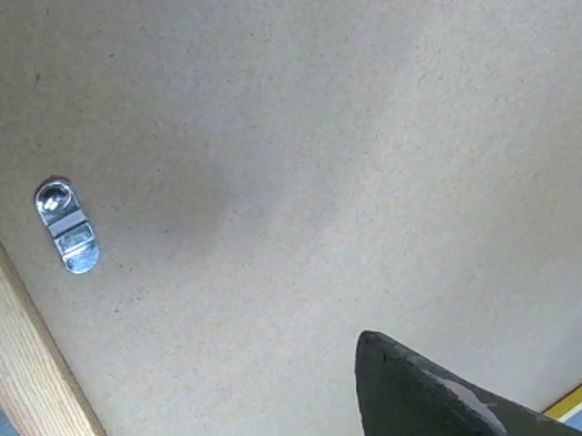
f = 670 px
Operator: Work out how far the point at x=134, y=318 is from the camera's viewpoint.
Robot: 158 mm
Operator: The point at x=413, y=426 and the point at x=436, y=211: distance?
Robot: 111 mm
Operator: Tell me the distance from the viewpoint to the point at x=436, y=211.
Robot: 217 mm
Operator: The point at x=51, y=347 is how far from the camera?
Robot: 143 mm
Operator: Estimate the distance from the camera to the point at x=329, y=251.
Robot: 193 mm
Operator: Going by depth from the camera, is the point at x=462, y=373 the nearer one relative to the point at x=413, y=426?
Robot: no
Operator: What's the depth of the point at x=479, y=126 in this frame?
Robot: 204 mm
